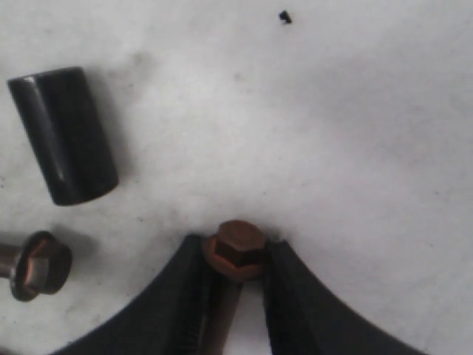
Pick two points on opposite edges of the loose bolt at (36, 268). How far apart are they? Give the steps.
Actual size ≈ 1.8 cm
Opposite edges: (28, 238), (44, 294)
Size in the image = √((44 − 28)² + (294 − 238)²) = 58 px
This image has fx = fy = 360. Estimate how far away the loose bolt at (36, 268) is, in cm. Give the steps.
Distance = focal length × actual size ÷ size in the image = 360 × 1.8 ÷ 58 = 11.2 cm
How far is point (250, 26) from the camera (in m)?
0.097
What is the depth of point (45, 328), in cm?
13.0
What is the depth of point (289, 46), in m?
0.099
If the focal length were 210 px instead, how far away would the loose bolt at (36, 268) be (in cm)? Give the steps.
Distance = focal length × actual size ÷ size in the image = 210 × 1.8 ÷ 58 = 6.5 cm
